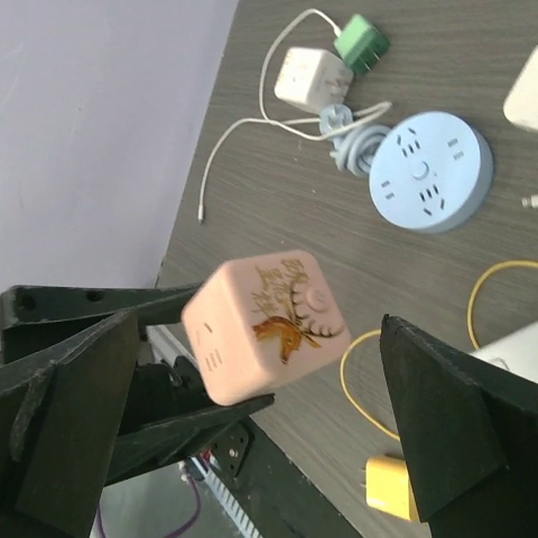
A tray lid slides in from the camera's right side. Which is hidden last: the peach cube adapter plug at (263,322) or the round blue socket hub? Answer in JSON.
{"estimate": "the peach cube adapter plug"}
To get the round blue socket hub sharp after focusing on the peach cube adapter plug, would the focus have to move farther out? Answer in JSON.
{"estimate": "yes"}
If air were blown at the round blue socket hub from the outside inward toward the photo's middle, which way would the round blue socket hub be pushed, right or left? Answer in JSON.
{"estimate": "left"}
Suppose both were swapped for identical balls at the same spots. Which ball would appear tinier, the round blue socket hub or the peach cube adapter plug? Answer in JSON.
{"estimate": "the round blue socket hub"}
